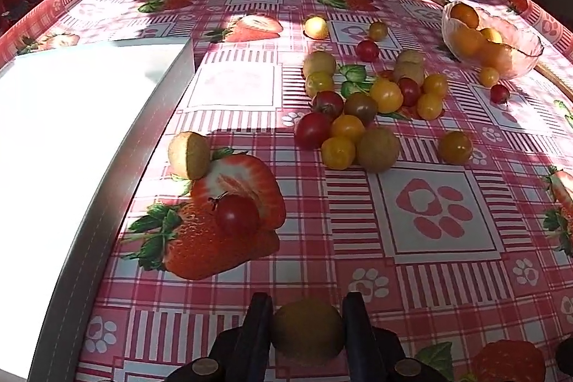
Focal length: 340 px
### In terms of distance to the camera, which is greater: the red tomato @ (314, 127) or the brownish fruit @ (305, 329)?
The red tomato

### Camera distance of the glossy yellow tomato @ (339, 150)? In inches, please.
7.4 in

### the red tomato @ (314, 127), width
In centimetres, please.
2.1 cm

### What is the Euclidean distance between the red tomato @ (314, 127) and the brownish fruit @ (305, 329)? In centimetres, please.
12.6 cm

